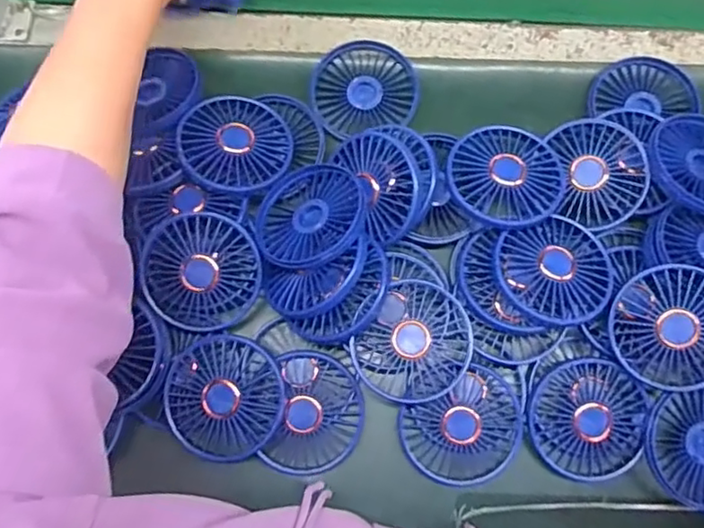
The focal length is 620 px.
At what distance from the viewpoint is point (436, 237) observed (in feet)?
1.585

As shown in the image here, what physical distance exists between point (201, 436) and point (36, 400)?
0.189m

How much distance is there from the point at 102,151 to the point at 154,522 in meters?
0.223

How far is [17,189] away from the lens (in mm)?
331

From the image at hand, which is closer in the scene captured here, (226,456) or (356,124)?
(226,456)

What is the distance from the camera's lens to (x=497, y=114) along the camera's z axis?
52.2 centimetres

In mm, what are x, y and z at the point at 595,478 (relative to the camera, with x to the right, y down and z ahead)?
(177, 156, 450)

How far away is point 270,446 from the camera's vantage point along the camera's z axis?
1.500 ft

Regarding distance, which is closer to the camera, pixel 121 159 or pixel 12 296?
pixel 12 296

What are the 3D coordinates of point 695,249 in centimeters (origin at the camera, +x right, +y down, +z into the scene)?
(25.2, -1.1, 45.4)

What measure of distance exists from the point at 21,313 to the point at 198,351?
0.573 feet

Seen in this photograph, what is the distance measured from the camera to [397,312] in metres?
0.467

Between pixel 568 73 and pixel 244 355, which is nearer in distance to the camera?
pixel 244 355

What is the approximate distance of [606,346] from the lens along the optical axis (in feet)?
1.476

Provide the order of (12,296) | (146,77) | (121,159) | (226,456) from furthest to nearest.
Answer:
(146,77) → (226,456) → (121,159) → (12,296)

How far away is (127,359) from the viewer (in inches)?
17.31

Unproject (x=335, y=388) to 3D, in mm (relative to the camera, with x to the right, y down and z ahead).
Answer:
(-12, 93, 465)

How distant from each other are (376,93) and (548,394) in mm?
274

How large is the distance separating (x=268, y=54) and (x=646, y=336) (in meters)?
0.371

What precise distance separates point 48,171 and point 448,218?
28.1cm

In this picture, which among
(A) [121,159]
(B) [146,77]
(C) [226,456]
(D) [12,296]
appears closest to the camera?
(D) [12,296]

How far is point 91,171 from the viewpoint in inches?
14.31

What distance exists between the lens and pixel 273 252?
467mm
